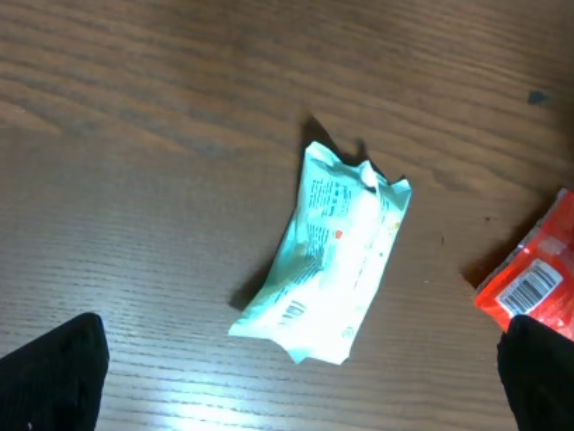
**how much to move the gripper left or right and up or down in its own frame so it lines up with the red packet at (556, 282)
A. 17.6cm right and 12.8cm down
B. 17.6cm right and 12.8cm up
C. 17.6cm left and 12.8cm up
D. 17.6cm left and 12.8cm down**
A

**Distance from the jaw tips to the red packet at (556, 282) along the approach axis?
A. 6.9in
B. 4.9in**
A

